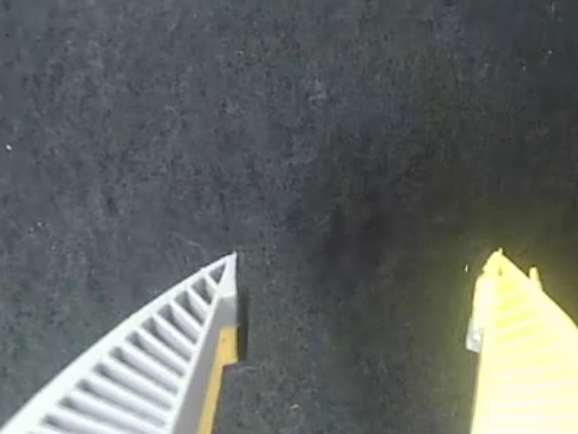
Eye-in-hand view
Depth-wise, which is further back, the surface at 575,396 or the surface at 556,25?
I'd go with the surface at 556,25.

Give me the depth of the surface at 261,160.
Depth: 16.6 centimetres.

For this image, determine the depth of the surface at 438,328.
16.0 centimetres from the camera.

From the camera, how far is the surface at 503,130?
About 16.1 centimetres from the camera.

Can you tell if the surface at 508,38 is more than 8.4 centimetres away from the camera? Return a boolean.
true

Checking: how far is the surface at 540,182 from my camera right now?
It's about 15.9 centimetres away.

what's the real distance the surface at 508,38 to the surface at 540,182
They're about 3.7 centimetres apart.

